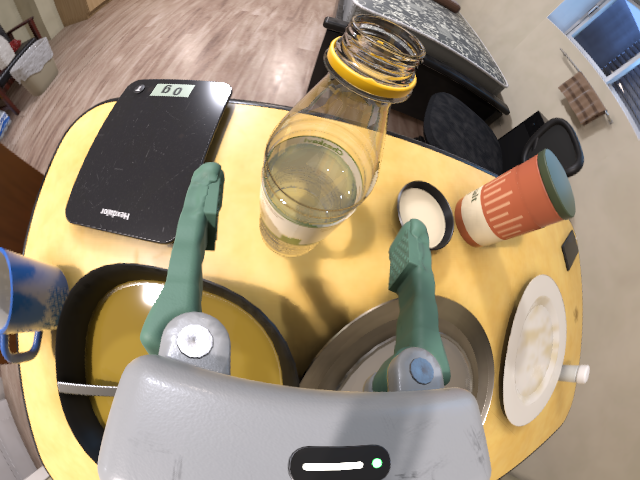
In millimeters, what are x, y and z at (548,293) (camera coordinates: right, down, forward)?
(459, 108, 335)

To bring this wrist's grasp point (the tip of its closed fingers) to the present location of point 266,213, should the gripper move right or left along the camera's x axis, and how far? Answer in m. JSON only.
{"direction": "left", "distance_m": 0.032}

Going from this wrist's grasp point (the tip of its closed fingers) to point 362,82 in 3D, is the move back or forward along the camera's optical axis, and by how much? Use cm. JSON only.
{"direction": "back", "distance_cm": 7.4}

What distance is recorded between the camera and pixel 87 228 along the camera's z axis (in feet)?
0.631

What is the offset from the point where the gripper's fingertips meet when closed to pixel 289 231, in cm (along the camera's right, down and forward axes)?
(-1.6, 1.1, 2.2)

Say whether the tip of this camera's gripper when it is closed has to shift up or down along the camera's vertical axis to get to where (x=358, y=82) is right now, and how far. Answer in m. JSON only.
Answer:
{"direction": "up", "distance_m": 0.030}

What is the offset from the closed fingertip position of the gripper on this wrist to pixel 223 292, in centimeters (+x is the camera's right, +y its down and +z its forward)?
(-6.4, 5.3, 2.4)

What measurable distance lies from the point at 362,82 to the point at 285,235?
121 millimetres

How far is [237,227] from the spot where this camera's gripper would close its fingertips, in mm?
133

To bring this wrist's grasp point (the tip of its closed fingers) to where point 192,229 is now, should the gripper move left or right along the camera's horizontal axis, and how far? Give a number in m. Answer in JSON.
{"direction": "left", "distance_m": 0.044}

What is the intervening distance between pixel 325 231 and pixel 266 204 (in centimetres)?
4.1

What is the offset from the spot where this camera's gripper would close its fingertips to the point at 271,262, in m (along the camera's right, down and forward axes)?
(-0.045, 0.039, 0.106)

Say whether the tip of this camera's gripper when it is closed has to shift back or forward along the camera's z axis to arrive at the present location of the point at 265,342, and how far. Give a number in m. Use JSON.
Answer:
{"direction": "forward", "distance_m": 0.051}

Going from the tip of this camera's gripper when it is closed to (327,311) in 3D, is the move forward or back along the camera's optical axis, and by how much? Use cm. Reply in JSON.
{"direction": "forward", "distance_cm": 10.8}

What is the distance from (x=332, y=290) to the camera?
9.82 inches

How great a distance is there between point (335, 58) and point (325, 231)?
0.352 feet

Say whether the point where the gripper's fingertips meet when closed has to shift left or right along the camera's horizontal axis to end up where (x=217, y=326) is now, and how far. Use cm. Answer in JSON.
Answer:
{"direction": "left", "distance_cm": 2.3}

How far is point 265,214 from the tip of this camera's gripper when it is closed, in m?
0.045

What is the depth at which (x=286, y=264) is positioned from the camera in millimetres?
244

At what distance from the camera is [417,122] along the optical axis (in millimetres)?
1424
